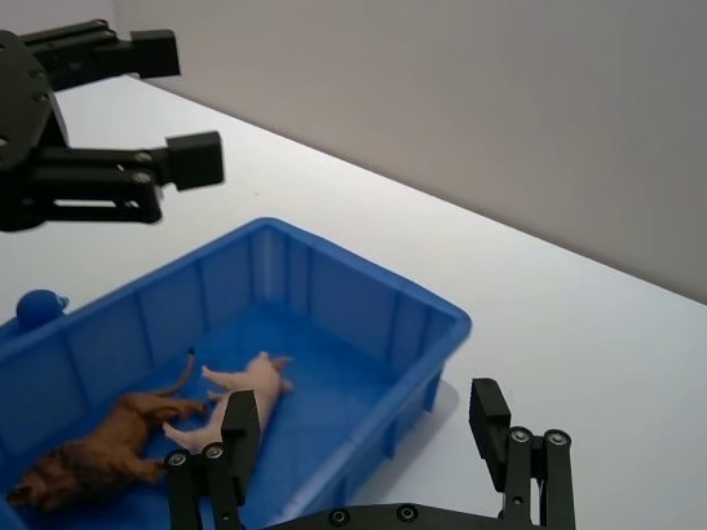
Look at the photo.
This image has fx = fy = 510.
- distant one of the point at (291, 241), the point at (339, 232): The point at (339, 232).
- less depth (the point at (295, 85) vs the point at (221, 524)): The point at (221, 524).
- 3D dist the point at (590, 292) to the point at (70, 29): 437 mm.
